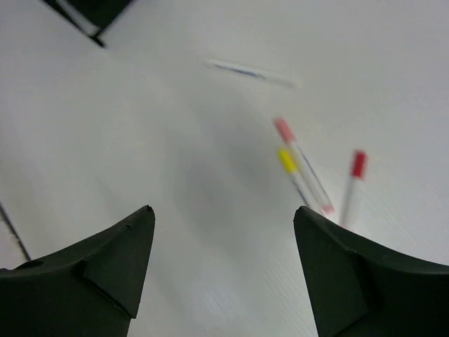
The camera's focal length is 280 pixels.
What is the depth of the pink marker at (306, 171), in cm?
32.8
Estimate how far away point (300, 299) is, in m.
0.32
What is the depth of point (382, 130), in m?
0.31
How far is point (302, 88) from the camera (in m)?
0.33
